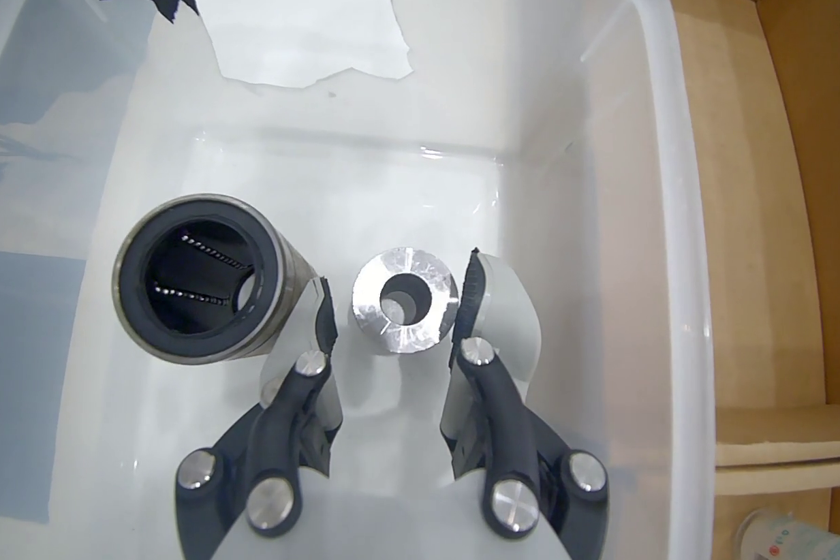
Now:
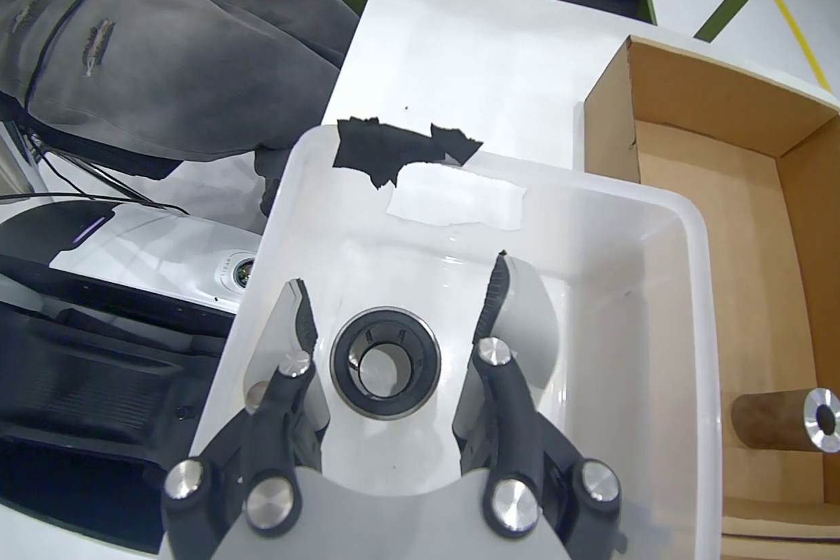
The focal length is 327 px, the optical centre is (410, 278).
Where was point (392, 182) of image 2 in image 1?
[188, 5]
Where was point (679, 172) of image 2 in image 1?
hidden
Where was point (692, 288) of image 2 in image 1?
[656, 100]
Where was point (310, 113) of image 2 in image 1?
hidden
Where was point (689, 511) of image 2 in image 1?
[661, 445]
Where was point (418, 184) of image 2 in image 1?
[232, 4]
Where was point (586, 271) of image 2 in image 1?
[522, 138]
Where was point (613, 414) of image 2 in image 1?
[556, 317]
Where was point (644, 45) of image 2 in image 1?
out of view
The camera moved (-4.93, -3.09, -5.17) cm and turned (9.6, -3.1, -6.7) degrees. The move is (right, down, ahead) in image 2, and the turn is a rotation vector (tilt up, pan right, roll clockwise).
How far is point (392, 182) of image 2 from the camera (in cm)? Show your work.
Same point in image 1: (188, 5)
Lens distortion: too large to triangulate
Depth ~ 17.4 cm
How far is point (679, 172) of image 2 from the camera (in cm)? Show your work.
Same point in image 1: hidden, so can't triangulate
Depth ~ 27.5 cm
